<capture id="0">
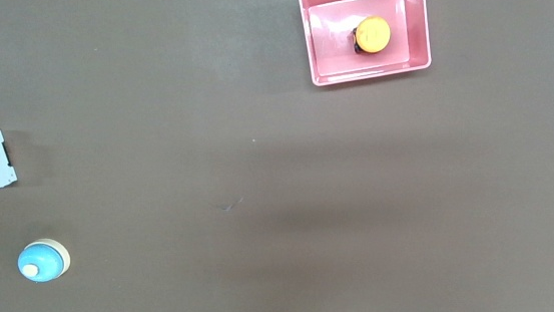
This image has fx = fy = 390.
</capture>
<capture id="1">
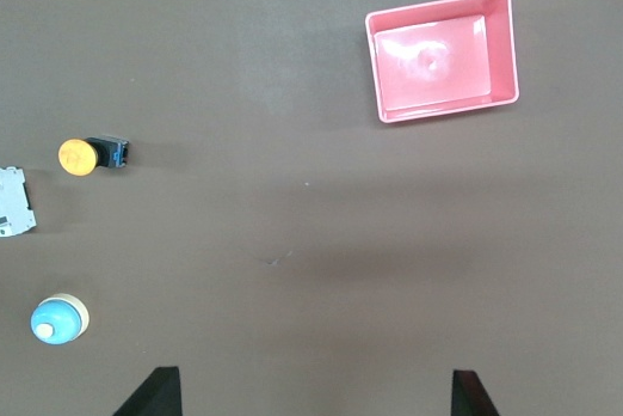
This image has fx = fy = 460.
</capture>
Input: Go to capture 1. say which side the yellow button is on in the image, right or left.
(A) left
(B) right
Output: A
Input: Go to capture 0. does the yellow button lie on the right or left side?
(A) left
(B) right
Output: B
